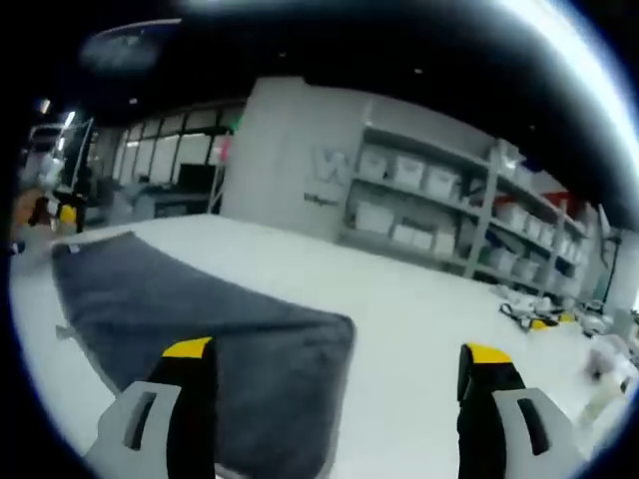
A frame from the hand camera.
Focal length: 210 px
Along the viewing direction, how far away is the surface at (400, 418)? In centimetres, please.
The camera is 17.3 cm from the surface at (400, 418).

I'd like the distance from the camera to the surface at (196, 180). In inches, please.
117.1 in or so.

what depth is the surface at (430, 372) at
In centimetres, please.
That's 25.7 cm.

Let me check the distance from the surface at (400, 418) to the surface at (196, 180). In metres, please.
About 3.963 m.

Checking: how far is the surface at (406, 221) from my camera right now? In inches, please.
That's 99.8 in.

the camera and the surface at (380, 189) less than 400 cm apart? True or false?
true

